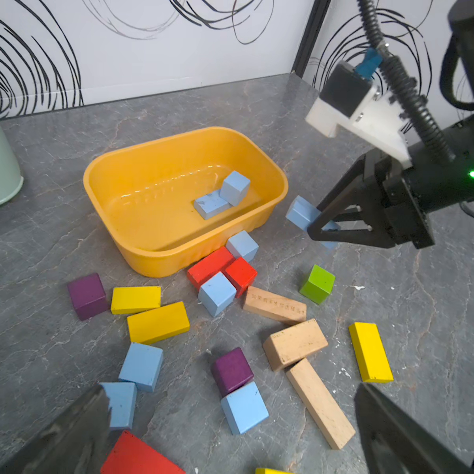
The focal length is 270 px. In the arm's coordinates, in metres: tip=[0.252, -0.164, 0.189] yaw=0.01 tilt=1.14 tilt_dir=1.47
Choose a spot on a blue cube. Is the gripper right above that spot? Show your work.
Blue cube: pixel (244, 406)
Spot straight below the gripper: (184, 430)
Error right in the image ~ 0.048 m
Error up in the image ~ 0.016 m
Image right, in the arm's axes = (cos(yaw), sin(yaw)) = (cos(0.01), sin(0.01)) = (1.000, 0.010)
Image up, in the arm's axes = (-sin(yaw), cos(yaw)) = (-0.010, 1.000)
Move = error right * image right + error up * image up = 0.048 * (1.000, 0.010) + 0.016 * (-0.010, 1.000) = (0.048, 0.016) m
New position = tip + move = (0.252, -0.164) + (0.048, 0.016) = (0.300, -0.148) m
Distance to move = sqrt(0.048**2 + 0.016**2) = 0.051 m
Lined up (within 0.02 m)? 0.051 >= 0.02, so no
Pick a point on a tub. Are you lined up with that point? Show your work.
Tub: pixel (108, 164)
Spot straight below the gripper: (184, 430)
Error right in the image ~ -0.125 m
Error up in the image ~ 0.255 m
Image right, in the arm's axes = (cos(yaw), sin(yaw)) = (cos(0.01), sin(0.01)) = (1.000, 0.010)
Image up, in the arm's axes = (-sin(yaw), cos(yaw)) = (-0.010, 1.000)
Move = error right * image right + error up * image up = -0.125 * (1.000, 0.010) + 0.255 * (-0.010, 1.000) = (-0.128, 0.254) m
New position = tip + move = (0.252, -0.164) + (-0.128, 0.254) = (0.124, 0.090) m
Distance to move = sqrt((-0.128)**2 + 0.254**2) = 0.284 m
Lined up (within 0.02 m)? 0.284 >= 0.02, so no
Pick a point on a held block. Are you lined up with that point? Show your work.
Held block: pixel (301, 211)
Spot straight below the gripper: (184, 430)
Error right in the image ~ 0.099 m
Error up in the image ~ 0.177 m
Image right, in the arm's axes = (cos(yaw), sin(yaw)) = (cos(0.01), sin(0.01)) = (1.000, 0.010)
Image up, in the arm's axes = (-sin(yaw), cos(yaw)) = (-0.010, 1.000)
Move = error right * image right + error up * image up = 0.099 * (1.000, 0.010) + 0.177 * (-0.010, 1.000) = (0.097, 0.178) m
New position = tip + move = (0.252, -0.164) + (0.097, 0.178) = (0.349, 0.014) m
Distance to move = sqrt(0.097**2 + 0.178**2) = 0.203 m
Lined up (within 0.02 m)? 0.203 >= 0.02, so no
